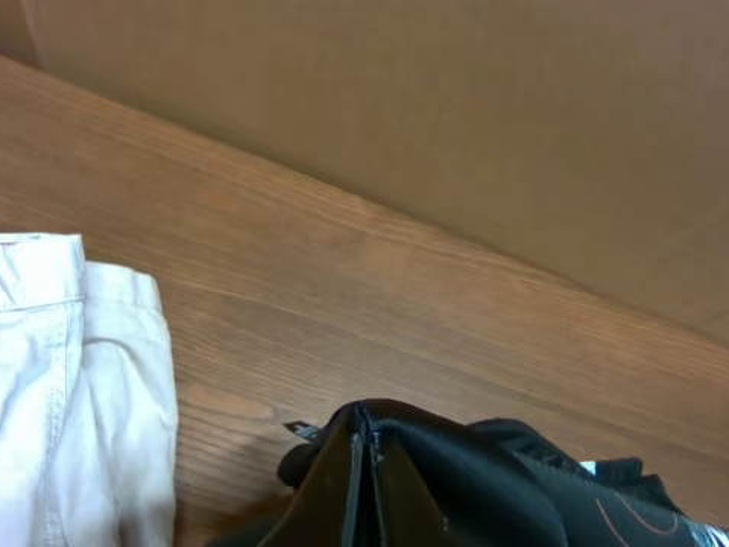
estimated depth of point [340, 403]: 16.5 inches
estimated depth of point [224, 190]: 19.7 inches
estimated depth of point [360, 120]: 18.8 inches
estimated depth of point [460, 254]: 21.7 inches
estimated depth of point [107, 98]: 20.5 inches
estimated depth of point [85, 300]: 12.9 inches
